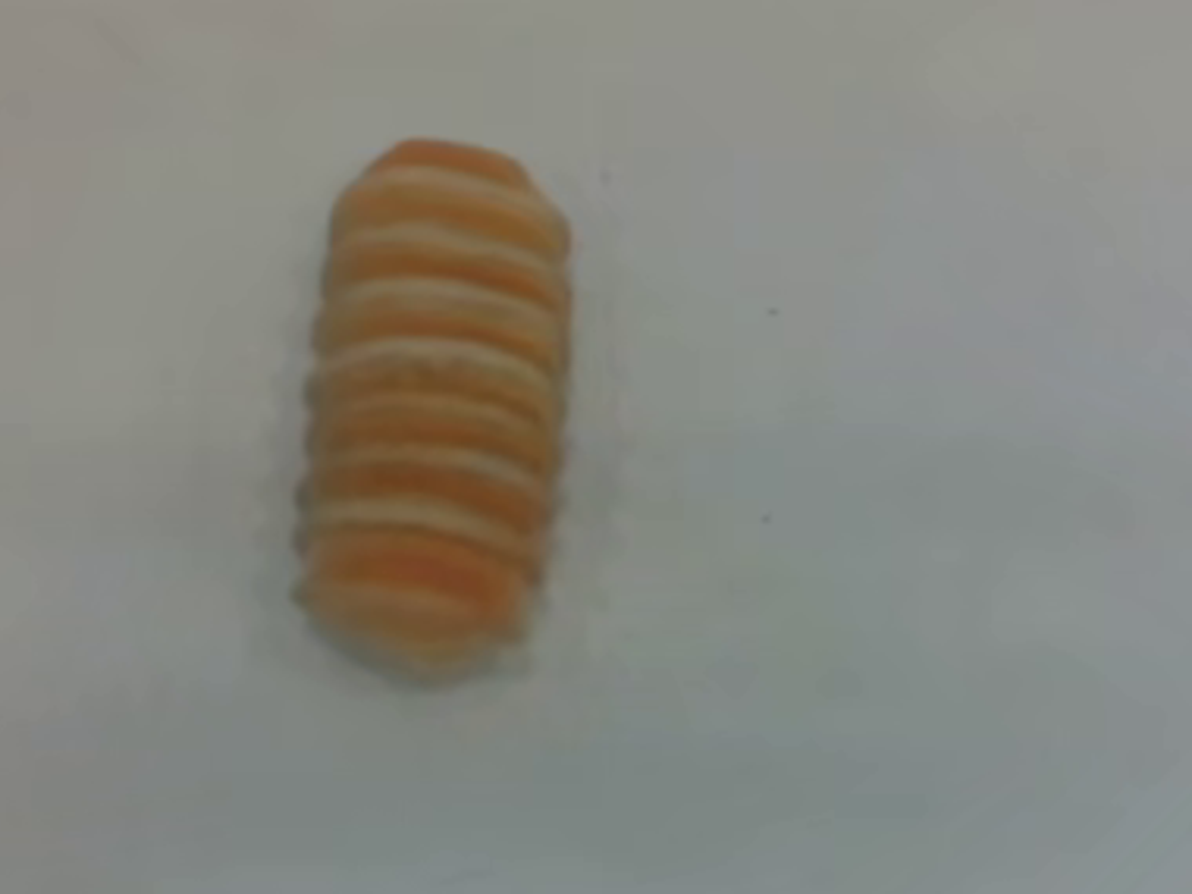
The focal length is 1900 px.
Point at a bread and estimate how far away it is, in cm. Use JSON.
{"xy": [440, 337], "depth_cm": 45.5}
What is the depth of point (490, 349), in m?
0.46
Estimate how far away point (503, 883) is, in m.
0.44
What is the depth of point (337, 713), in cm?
46.2
